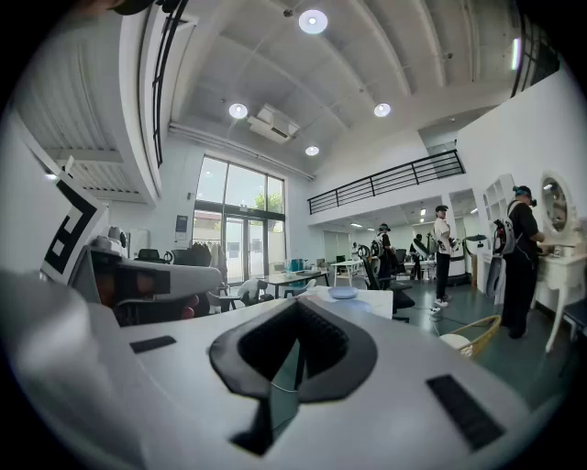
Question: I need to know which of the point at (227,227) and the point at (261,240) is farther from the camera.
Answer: point at (261,240)

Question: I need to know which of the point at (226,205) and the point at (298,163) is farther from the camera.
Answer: point at (298,163)

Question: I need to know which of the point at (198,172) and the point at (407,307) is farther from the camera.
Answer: point at (198,172)

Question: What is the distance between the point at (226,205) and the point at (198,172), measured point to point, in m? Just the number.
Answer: 1.36

